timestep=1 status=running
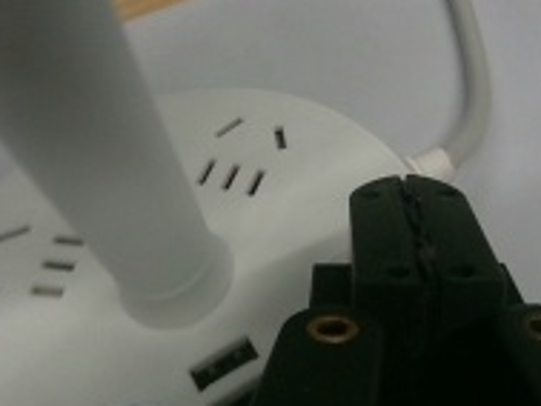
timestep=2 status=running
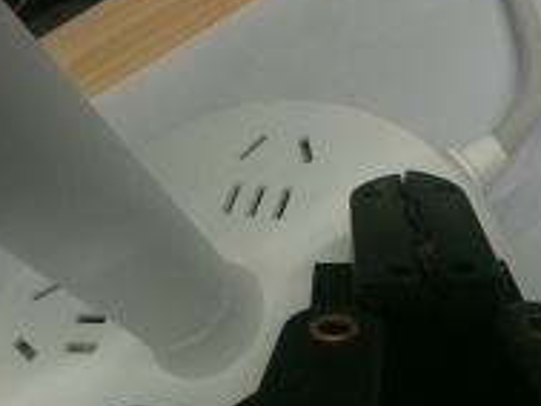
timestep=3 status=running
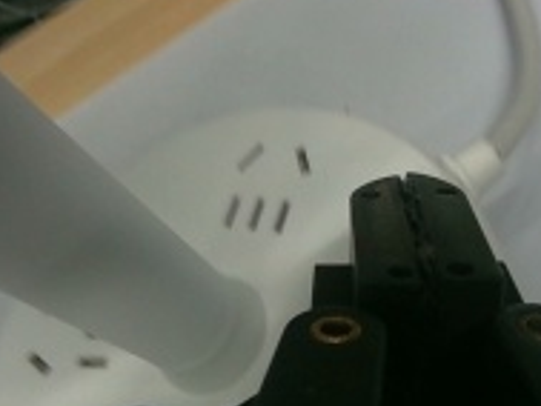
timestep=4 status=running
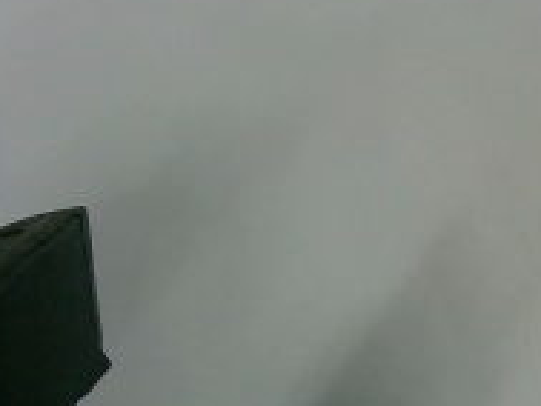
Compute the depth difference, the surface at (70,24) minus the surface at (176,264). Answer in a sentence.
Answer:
The additional distance from the camera to the surface at (70,24), beyond the surface at (176,264), is 39 mm.
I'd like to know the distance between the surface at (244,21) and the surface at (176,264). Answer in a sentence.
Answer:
The real-world distance between the surface at (244,21) and the surface at (176,264) is approximately 95 mm.
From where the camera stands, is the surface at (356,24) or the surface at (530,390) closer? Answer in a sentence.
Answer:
Checking the surface at (356,24) against the surface at (530,390), the one with less depth is the surface at (530,390).
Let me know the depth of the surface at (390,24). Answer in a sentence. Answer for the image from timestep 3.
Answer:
The z-distance from the camera to the surface at (390,24) is 192 mm.
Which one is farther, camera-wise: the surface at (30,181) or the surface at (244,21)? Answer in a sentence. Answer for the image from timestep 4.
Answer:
Of the surface at (30,181) and the surface at (244,21), the more distant from the viewpoint is the surface at (244,21).
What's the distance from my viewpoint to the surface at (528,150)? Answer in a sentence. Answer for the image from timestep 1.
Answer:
The surface at (528,150) appears at a camera distance of 175 mm.
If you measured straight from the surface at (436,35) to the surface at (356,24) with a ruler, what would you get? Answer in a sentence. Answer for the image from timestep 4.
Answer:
The actual distance between the surface at (436,35) and the surface at (356,24) is close to 30 mm.
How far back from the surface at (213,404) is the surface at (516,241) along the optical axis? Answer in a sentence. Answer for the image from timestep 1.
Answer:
With the surface at (213,404) set to zero depth, the surface at (516,241) sits at 40 mm.
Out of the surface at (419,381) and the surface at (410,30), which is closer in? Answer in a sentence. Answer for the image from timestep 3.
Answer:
Of the surface at (419,381) and the surface at (410,30), the shallower in depth is the surface at (419,381).
